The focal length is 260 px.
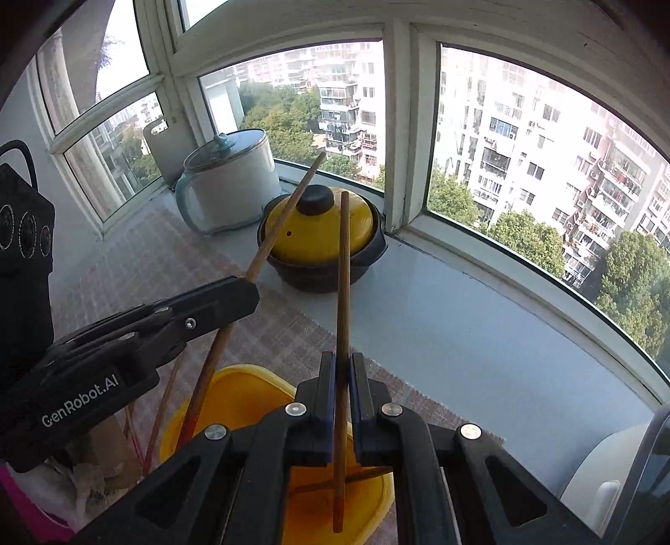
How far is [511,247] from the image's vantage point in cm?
33.8

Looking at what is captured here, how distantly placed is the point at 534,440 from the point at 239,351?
1.318 ft

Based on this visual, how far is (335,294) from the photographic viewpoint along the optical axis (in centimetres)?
35.8

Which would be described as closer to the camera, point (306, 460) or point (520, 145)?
point (306, 460)

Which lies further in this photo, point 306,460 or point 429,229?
point 429,229

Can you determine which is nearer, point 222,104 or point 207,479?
point 207,479

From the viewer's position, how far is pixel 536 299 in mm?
312

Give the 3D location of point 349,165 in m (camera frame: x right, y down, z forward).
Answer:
(0.023, -0.243, 0.454)

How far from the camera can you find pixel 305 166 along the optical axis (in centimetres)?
53.2

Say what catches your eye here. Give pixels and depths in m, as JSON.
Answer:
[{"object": "windowsill", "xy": [461, 318], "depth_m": 0.320}, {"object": "yellow tub", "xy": [251, 390], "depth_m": 0.166}, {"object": "pale grey counter", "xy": [440, 318], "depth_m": 0.323}]

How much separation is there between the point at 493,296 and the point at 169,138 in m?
0.94

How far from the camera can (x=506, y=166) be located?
0.26m

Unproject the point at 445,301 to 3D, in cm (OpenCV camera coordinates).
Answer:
(15.1, 1.3, 33.9)

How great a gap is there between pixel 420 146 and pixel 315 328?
0.29m

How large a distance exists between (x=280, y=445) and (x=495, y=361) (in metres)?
0.31

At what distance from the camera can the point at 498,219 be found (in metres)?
0.32

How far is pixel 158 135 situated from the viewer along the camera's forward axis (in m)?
0.54

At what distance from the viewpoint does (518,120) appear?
19.9cm
